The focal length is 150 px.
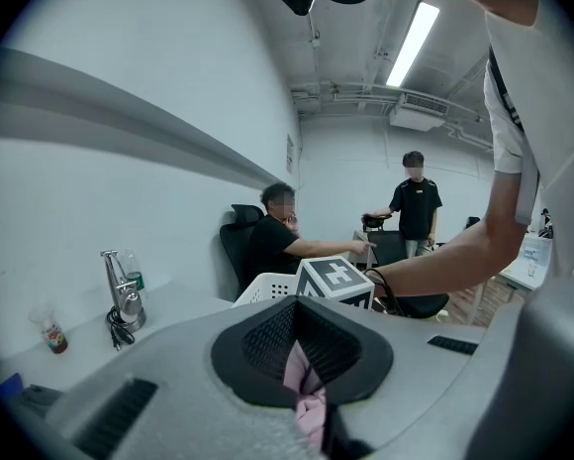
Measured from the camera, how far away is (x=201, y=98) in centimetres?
50.3

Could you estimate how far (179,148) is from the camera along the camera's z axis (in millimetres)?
624

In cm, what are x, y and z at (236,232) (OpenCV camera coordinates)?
(-37.8, 2.0, 108.7)

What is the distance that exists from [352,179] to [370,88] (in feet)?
5.537

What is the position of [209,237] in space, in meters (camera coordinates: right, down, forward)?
(-0.510, 0.053, 0.930)

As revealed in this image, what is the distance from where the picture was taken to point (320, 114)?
250.1 centimetres

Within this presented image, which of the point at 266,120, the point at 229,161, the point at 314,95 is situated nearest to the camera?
the point at 229,161

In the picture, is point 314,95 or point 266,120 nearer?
point 266,120

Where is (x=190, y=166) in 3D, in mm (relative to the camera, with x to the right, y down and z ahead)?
(-543, -348, 718)

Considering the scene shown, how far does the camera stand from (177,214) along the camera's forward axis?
682 mm

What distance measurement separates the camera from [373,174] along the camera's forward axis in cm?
253.5

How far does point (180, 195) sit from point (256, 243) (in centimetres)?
54.6

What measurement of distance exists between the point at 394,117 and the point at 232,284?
3.569 meters

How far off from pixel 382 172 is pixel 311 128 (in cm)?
171.1

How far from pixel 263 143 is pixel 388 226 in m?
2.625

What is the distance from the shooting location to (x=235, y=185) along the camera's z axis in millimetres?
1170

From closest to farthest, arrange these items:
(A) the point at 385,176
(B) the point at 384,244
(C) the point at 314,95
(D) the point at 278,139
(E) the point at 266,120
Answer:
(E) the point at 266,120 → (B) the point at 384,244 → (D) the point at 278,139 → (C) the point at 314,95 → (A) the point at 385,176

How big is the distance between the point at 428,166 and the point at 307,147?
2622mm

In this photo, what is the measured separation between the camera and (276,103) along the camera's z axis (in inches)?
55.56

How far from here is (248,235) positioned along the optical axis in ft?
4.042

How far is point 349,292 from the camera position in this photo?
12.9 centimetres

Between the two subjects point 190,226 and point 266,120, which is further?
point 266,120
